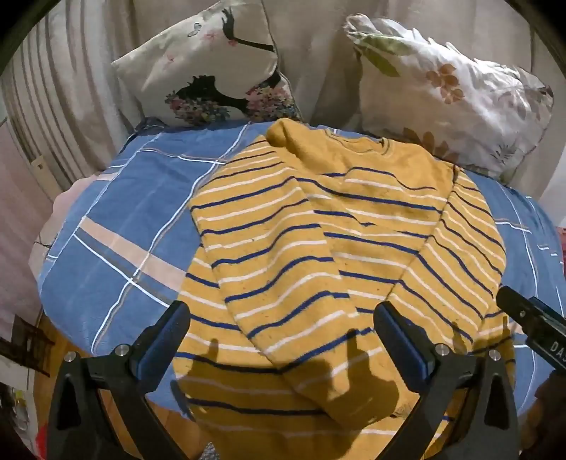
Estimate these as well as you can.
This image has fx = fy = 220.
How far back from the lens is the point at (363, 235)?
231 millimeters
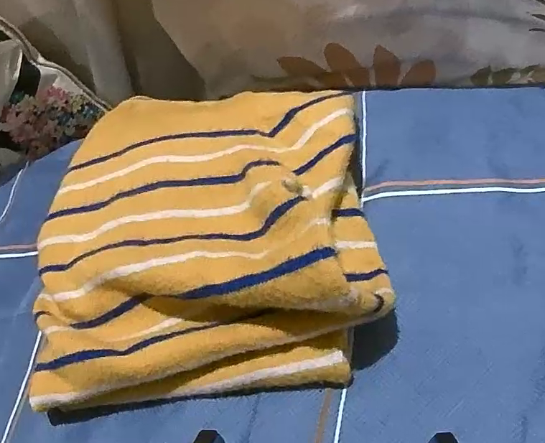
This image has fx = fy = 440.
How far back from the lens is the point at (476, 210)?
257 millimeters
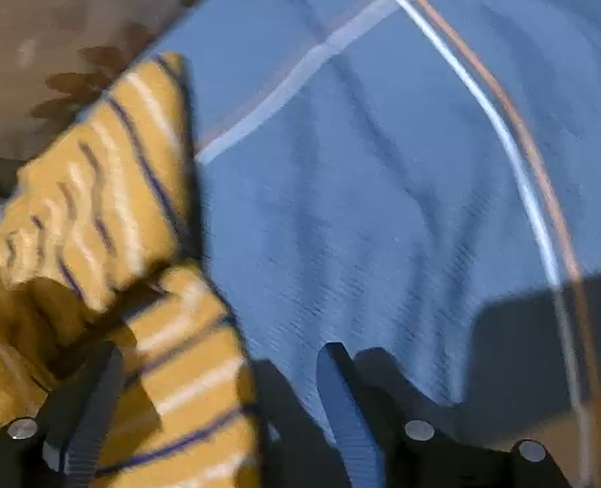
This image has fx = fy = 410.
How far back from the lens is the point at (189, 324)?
187 millimeters
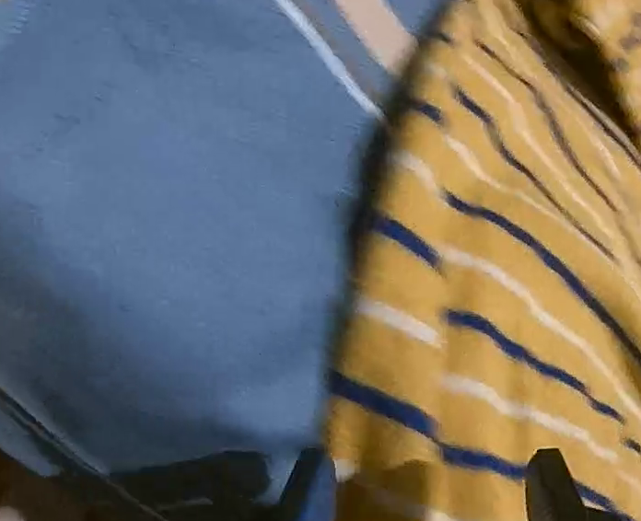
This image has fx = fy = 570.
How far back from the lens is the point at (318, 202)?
130 millimeters
